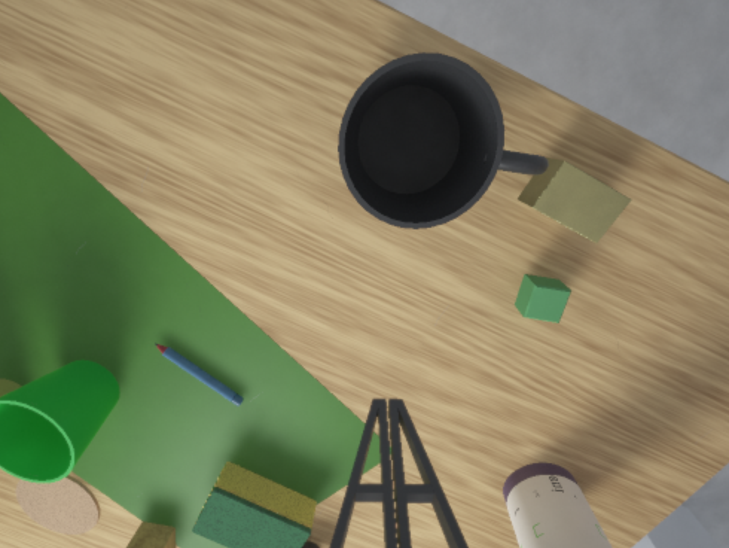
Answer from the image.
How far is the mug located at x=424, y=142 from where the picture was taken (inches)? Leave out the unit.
11.7
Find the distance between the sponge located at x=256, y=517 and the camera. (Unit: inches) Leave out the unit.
14.7
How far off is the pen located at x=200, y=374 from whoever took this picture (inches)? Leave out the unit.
14.3
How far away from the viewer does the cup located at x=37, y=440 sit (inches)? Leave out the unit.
13.5
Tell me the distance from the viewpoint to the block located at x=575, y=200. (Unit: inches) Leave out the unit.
10.8
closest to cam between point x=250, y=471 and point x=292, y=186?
point x=292, y=186
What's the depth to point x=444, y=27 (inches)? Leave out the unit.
38.8
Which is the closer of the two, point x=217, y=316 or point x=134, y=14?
point x=134, y=14
